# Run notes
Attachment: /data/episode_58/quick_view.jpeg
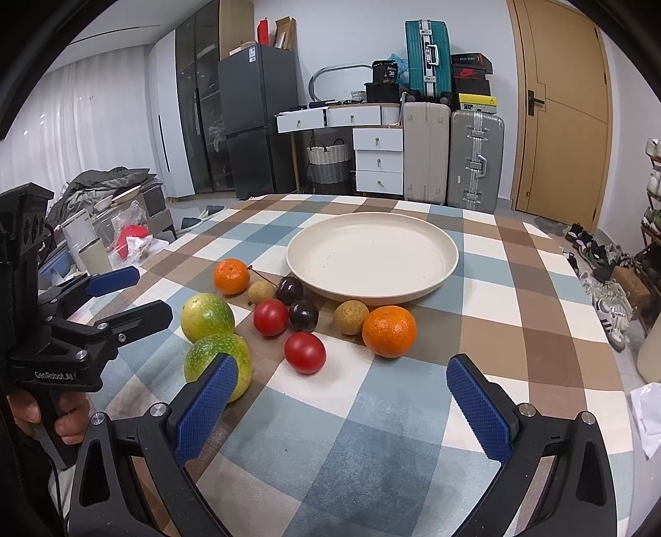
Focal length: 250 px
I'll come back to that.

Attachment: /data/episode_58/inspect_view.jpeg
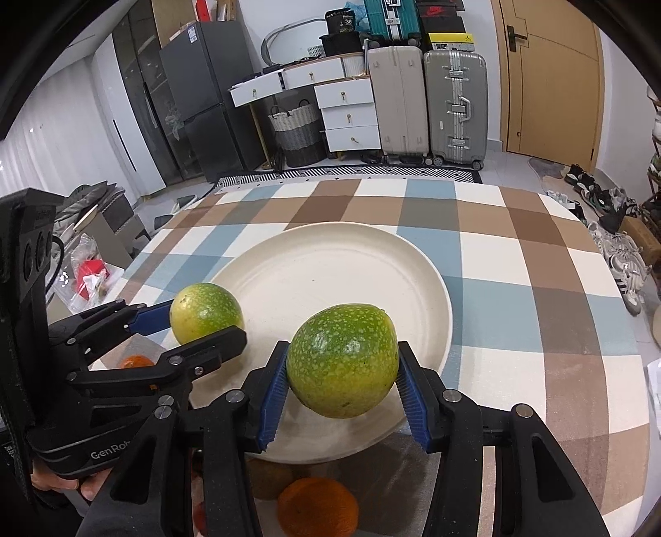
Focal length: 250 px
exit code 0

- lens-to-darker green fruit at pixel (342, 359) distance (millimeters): 92
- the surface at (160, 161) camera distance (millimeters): 2308
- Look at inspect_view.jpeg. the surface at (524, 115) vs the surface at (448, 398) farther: surface at (524, 115)
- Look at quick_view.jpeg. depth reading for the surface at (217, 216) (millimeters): 575
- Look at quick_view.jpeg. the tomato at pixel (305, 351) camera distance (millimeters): 191
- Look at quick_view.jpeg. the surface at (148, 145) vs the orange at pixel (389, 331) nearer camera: orange at pixel (389, 331)
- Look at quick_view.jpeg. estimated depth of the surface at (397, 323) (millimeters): 195
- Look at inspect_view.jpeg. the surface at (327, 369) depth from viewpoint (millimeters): 91
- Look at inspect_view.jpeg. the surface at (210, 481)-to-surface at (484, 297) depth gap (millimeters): 156
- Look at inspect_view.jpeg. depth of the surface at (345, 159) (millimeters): 1929
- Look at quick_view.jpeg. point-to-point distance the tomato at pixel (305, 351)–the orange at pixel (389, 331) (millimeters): 68
